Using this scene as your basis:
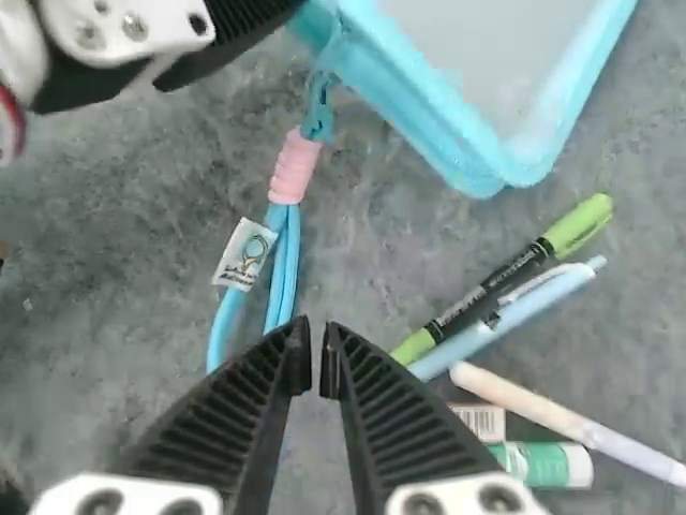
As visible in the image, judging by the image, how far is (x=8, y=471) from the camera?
8.24 inches

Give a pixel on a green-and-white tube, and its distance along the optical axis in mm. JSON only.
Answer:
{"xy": [537, 461], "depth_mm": 228}

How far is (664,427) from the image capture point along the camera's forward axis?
0.836 ft

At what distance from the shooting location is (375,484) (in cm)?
8.1

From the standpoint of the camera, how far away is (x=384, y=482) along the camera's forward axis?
0.081 metres

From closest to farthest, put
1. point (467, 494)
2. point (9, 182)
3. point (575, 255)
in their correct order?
point (467, 494) → point (9, 182) → point (575, 255)

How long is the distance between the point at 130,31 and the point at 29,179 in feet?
0.472

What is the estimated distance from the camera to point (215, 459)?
84 millimetres

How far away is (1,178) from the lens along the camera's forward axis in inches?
8.40

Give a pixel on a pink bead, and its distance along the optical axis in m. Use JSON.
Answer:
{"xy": [294, 165], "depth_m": 0.215}

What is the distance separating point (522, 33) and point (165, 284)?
21.0cm

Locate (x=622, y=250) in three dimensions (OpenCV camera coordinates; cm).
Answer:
(14.1, -0.4, 25.5)

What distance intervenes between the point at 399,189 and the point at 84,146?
0.480ft

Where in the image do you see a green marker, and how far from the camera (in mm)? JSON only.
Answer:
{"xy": [504, 281], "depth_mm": 237}

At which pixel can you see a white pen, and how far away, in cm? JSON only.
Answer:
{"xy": [556, 417], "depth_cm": 23.8}

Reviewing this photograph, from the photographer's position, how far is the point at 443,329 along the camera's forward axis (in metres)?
0.231

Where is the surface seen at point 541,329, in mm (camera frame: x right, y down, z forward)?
(96, 37, 247)

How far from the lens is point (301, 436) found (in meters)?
0.228

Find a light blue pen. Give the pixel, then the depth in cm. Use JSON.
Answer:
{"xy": [508, 311], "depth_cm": 23.7}

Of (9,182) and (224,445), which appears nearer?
(224,445)

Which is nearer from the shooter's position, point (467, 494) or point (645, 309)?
point (467, 494)

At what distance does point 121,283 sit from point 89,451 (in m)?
0.075
